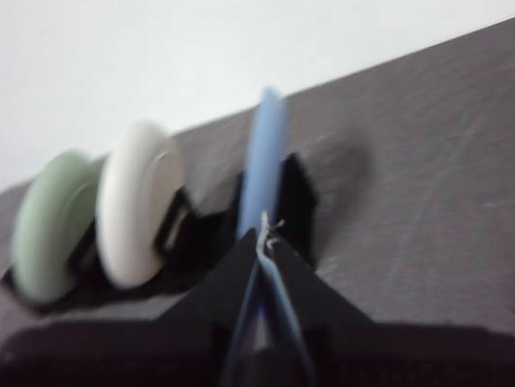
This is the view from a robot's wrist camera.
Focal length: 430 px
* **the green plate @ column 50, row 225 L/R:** left
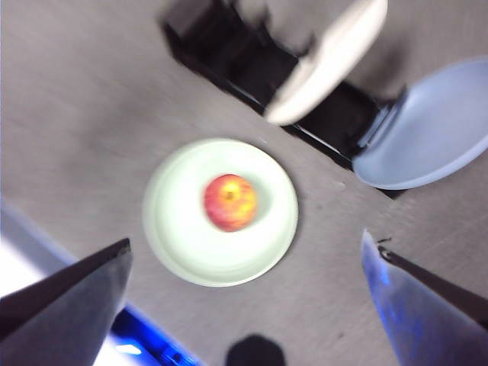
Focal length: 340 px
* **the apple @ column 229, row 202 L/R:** left
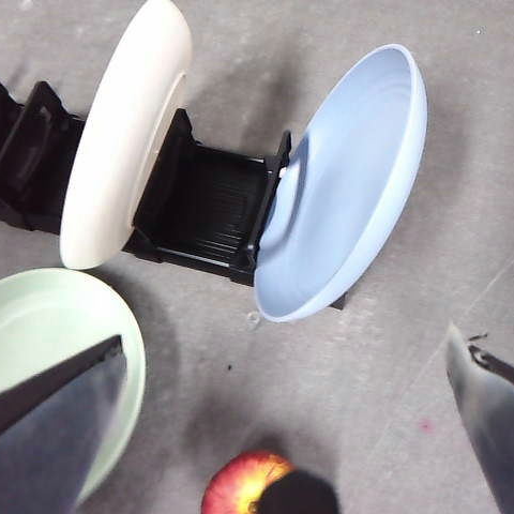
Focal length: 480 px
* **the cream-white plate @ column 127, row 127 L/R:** left
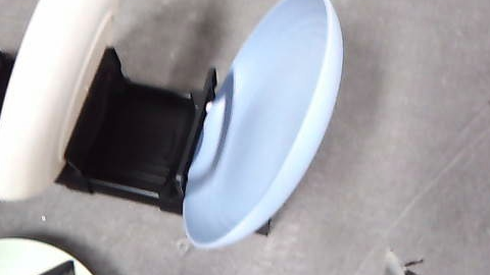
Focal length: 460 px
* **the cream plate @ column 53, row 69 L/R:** left
